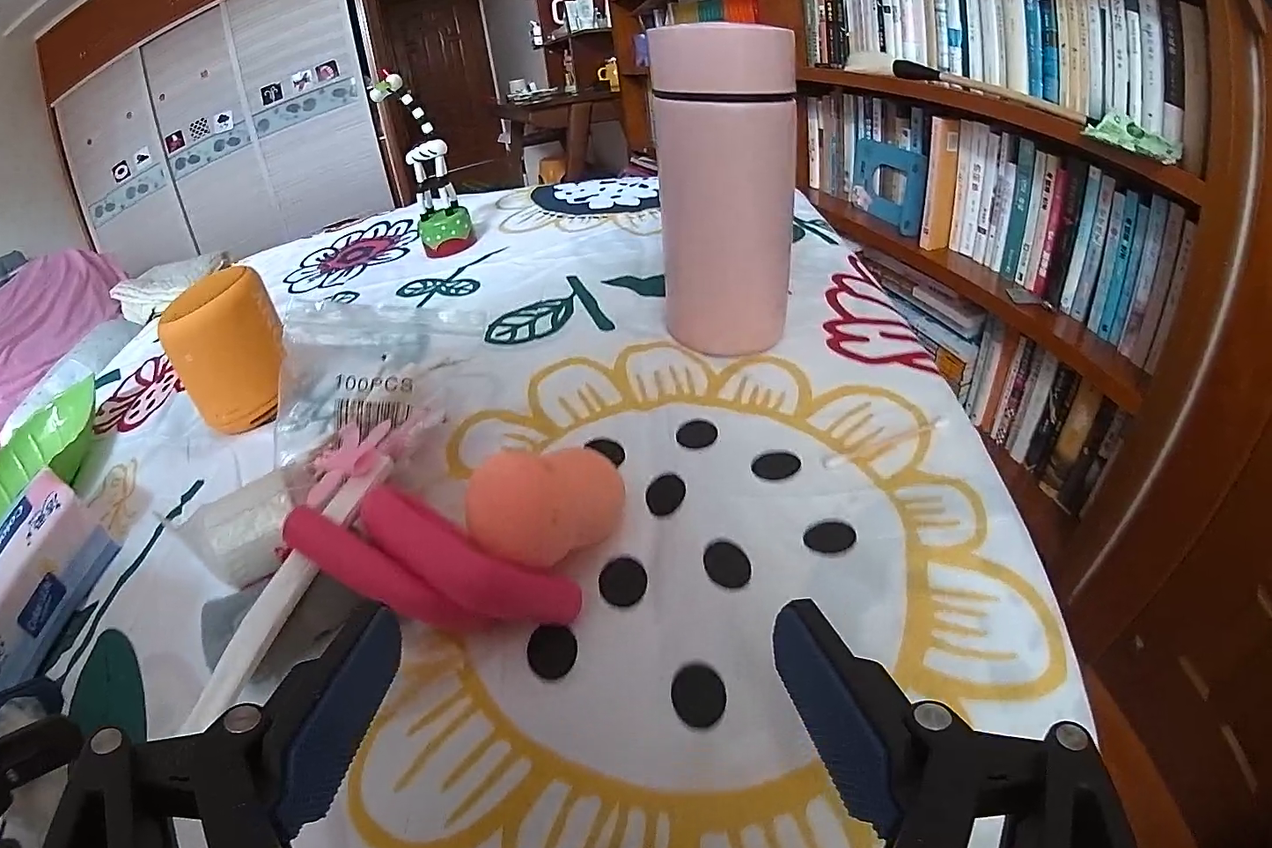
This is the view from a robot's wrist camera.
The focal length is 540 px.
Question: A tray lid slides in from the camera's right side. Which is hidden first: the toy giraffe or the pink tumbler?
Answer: the pink tumbler

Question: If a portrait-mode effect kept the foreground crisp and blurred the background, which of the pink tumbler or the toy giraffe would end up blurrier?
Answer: the toy giraffe

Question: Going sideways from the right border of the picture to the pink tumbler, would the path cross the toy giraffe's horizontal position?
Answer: no

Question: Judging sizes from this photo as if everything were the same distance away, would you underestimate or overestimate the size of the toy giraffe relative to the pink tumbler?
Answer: underestimate

